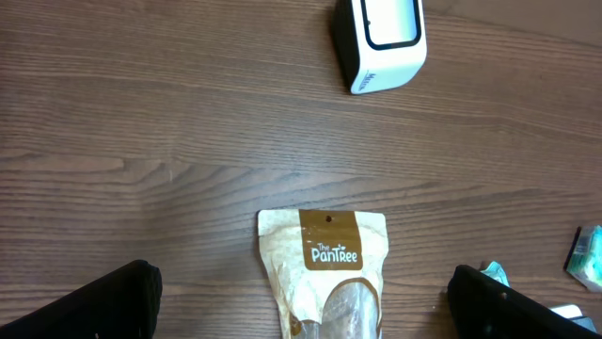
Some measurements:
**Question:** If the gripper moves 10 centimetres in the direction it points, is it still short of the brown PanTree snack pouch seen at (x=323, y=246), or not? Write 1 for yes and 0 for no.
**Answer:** 1

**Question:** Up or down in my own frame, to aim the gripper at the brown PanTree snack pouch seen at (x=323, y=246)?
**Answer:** down

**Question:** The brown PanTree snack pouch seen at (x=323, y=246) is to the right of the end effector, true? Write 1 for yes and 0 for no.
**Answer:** 1

